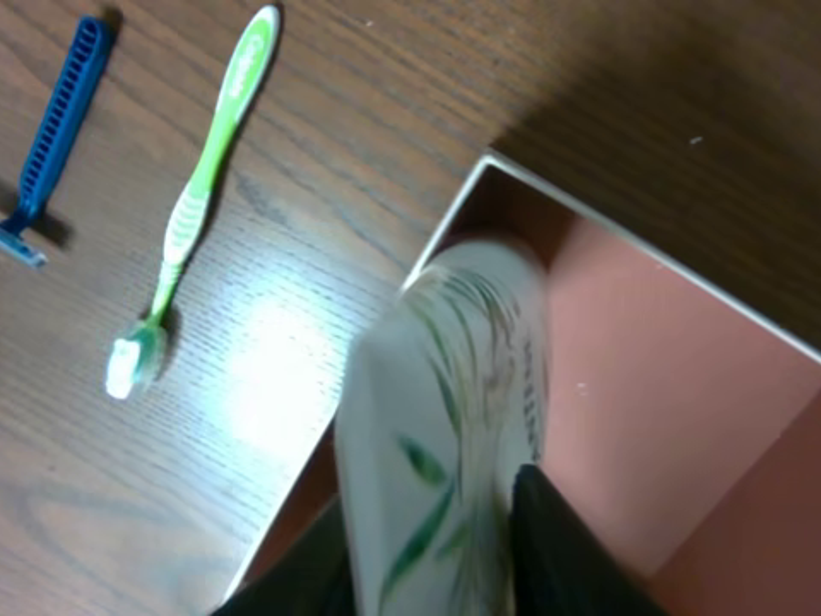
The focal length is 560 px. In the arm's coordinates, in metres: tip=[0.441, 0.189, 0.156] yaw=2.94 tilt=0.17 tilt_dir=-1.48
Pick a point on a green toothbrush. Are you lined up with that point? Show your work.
Green toothbrush: pixel (137, 353)
Going straight down, the gripper lands at: (467, 288)
Error right in the image ~ -0.152 m
Error up in the image ~ -0.030 m
Image right, in the arm's axes = (cos(yaw), sin(yaw)) = (cos(2.94), sin(2.94)) = (-0.980, 0.200)
Image up, in the arm's axes = (-sin(yaw), cos(yaw)) = (-0.200, -0.980)
Move = error right * image right + error up * image up = -0.152 * (-0.980, 0.200) + (-0.030) * (-0.200, -0.980) = (0.155, -0.001) m
New position = tip + move = (0.441, 0.189) + (0.155, -0.001) = (0.596, 0.188) m
Length of the move = sqrt(0.155**2 + (-0.001)**2) = 0.155 m
Lined up (within 0.02 m)? 0.155 >= 0.02, so no
